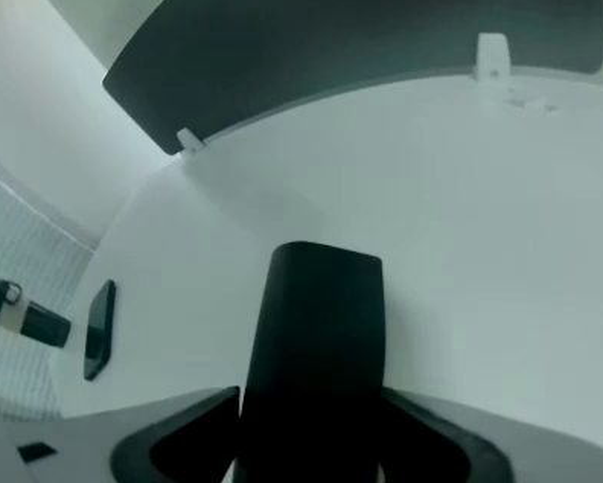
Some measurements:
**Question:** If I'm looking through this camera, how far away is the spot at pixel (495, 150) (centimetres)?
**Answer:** 15.3 centimetres

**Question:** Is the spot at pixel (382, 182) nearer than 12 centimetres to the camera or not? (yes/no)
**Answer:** no

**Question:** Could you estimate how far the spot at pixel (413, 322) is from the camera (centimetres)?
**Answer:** 11.0 centimetres

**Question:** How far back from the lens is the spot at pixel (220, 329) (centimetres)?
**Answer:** 16.3 centimetres

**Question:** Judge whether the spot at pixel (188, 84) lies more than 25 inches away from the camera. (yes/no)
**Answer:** no

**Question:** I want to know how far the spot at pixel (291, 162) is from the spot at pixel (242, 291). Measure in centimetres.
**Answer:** 15.9 centimetres

